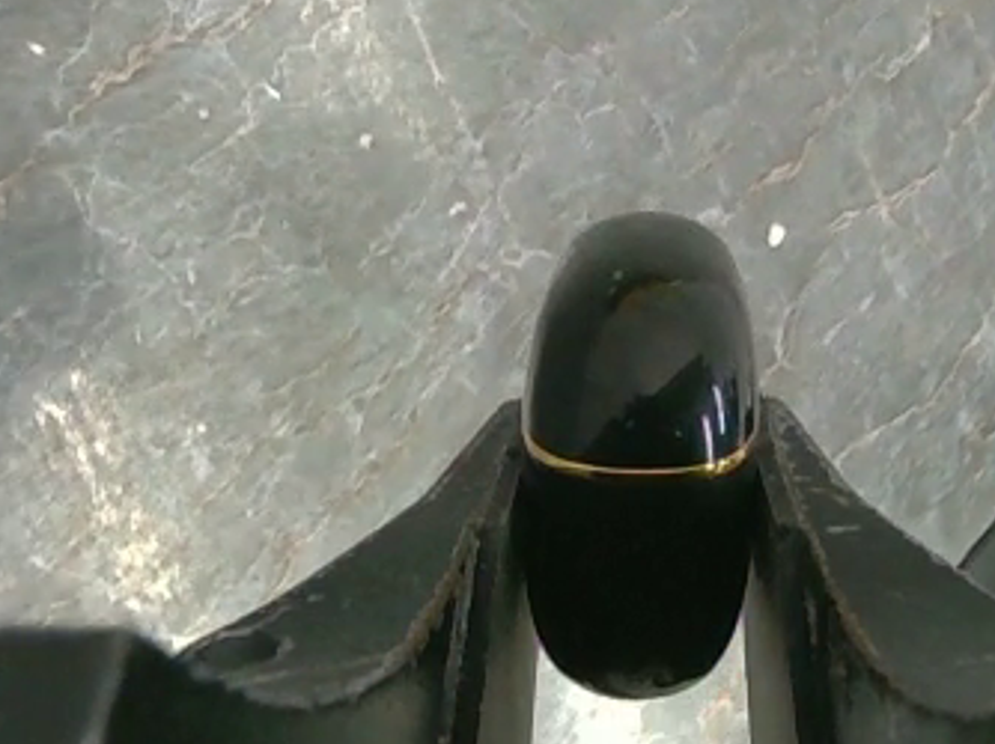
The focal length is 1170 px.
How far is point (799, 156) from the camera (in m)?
0.34
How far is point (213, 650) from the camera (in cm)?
7.3
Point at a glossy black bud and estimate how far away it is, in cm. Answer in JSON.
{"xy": [636, 504], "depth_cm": 10.3}
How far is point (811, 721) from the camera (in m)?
0.08
